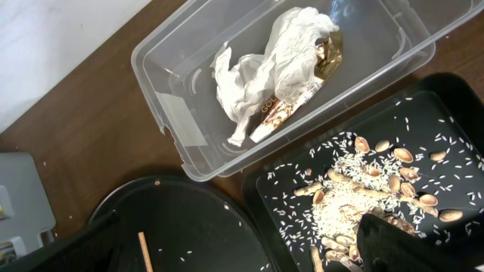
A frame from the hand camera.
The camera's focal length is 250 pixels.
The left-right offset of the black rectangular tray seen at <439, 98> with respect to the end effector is 23.2cm right.
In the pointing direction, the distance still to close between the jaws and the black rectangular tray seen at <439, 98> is 20.5cm.
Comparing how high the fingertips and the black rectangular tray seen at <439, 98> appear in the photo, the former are lower.
